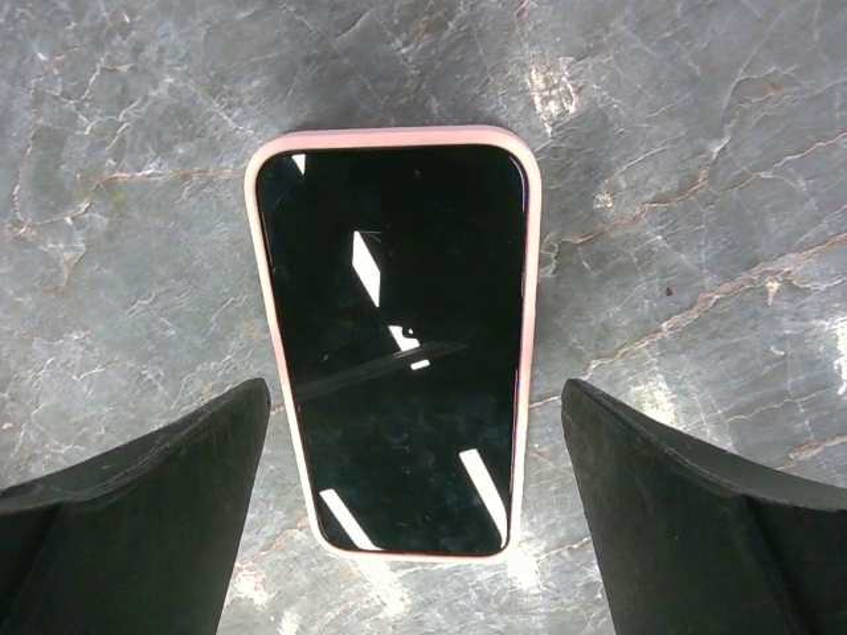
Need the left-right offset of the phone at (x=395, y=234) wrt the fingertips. Left 0.005 m
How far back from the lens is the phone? Roughly 0.135 m
